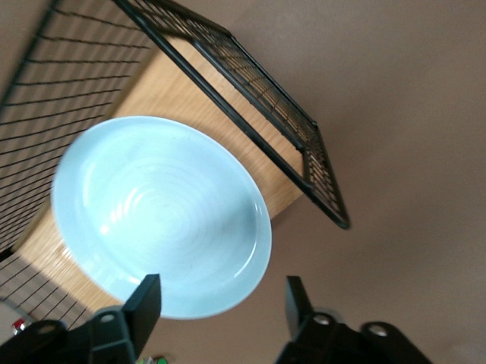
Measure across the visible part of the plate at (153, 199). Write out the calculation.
Physical span: about 17.9 cm
Opposite edges: (54, 175), (269, 257)
Span in pixels = sqrt((269 - 54)^2 + (257 - 175)^2) = 230 px
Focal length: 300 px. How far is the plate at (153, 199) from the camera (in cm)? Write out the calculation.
Distance from the camera = focal length * physical span / span in pixels = 300 * 17.9 / 230 = 23.3 cm
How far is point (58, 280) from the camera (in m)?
0.331
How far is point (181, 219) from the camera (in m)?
0.247
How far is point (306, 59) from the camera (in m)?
0.339
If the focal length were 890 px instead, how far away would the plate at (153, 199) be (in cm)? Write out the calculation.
Distance from the camera = focal length * physical span / span in pixels = 890 * 17.9 / 230 = 69.3 cm
